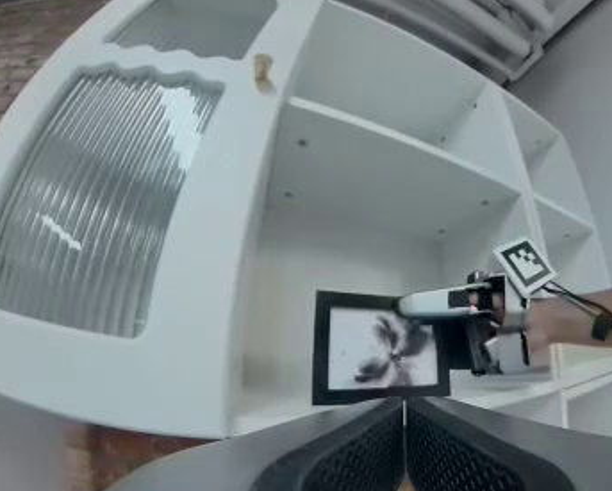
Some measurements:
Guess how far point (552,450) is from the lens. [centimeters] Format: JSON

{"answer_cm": 3.9}

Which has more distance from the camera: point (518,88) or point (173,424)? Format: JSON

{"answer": "point (518,88)"}

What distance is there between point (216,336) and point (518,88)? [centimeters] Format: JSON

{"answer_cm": 166.1}

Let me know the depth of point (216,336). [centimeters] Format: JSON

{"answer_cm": 18.8}

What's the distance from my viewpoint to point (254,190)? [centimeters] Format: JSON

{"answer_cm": 23.3}

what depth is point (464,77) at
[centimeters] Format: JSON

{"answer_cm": 48.2}

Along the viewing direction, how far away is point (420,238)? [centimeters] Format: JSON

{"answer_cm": 55.3}

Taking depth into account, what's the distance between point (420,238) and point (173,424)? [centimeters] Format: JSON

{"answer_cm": 53.6}

